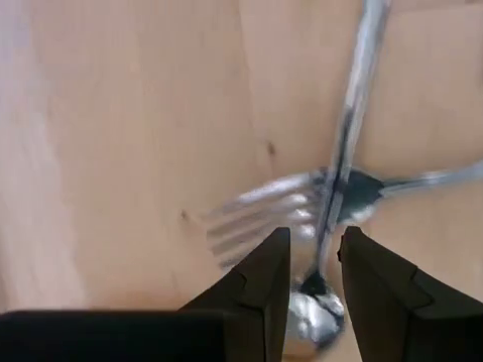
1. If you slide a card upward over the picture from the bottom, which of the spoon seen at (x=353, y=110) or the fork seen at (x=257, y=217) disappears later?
the spoon
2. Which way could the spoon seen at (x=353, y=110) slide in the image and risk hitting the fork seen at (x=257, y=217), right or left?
left
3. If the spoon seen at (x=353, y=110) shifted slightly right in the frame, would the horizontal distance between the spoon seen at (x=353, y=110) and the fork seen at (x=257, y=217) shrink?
no
